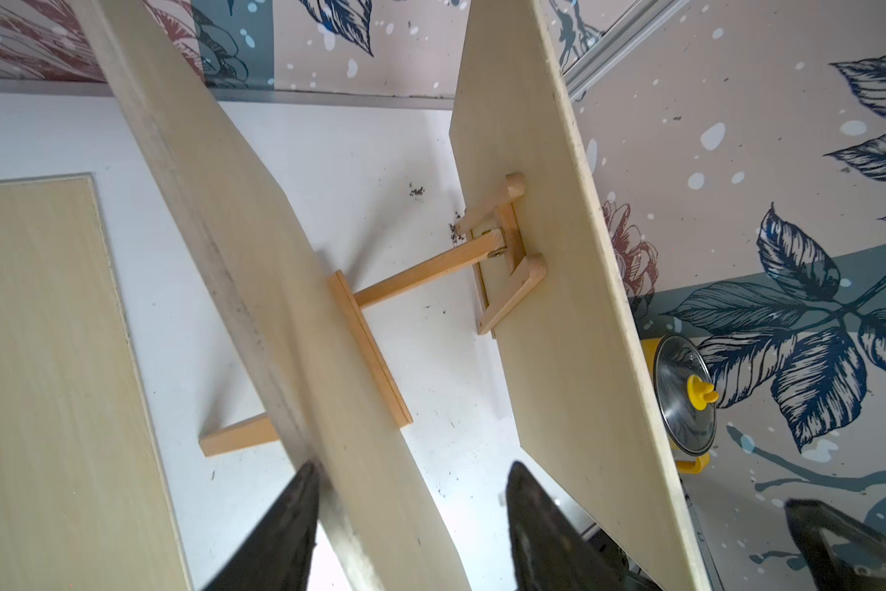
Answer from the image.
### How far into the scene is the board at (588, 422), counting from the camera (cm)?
24.8

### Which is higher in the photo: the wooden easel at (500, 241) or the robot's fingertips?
the wooden easel at (500, 241)

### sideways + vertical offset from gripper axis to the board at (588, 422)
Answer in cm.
13.3 right; 10.7 down

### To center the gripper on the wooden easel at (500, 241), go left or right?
right

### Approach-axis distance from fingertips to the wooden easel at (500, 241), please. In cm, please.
23.3

